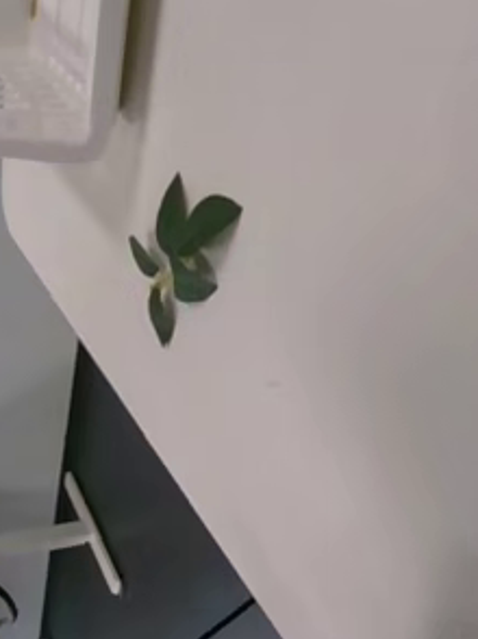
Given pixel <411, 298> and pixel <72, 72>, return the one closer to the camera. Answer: Pixel <411, 298>.
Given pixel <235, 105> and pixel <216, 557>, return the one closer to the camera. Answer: Pixel <235, 105>.
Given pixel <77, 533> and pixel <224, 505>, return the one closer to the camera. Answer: Pixel <224, 505>.
